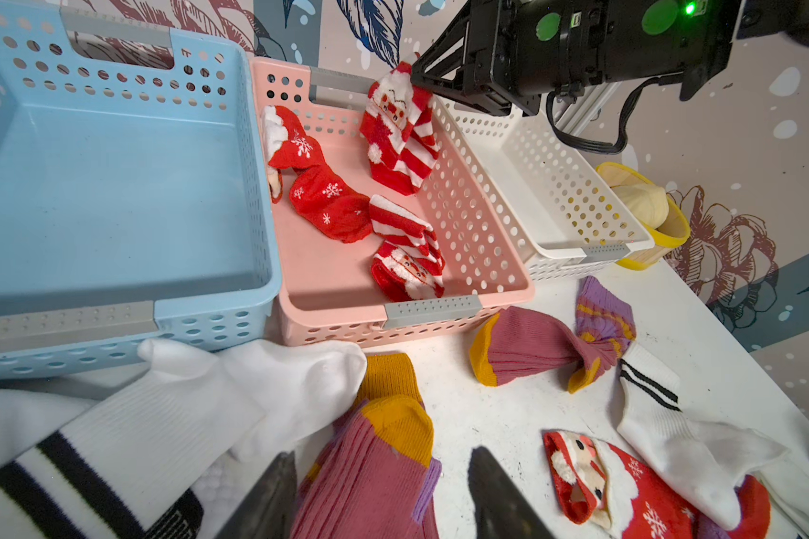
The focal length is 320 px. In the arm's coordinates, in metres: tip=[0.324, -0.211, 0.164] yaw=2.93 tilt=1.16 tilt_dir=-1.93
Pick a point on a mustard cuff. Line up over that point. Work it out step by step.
Mustard cuff: at (391, 375)
Going straight down, the gripper lands at: (310, 506)
Offset right in the image ≈ 0.058 m
Offset up in the image ≈ 0.088 m
Image right, in the arm's axes = (cos(yaw), sin(yaw)) = (cos(2.93), sin(2.93)) = (-0.978, 0.210)
Image up, in the arm's axes = (-sin(yaw), cos(yaw)) = (-0.210, -0.978)
Move = offset right × image right + offset up × image up = 0.058 × (-0.978, 0.210) + 0.088 × (-0.210, -0.978) = (-0.075, -0.074) m
Target = tip + move = (0.324, -0.211) + (-0.075, -0.074) = (0.249, -0.285) m
Distance to move = √((-0.075)² + (-0.074)²) = 0.105 m
Lined up already (within 0.02 m)? 0.105 ≥ 0.02, so no
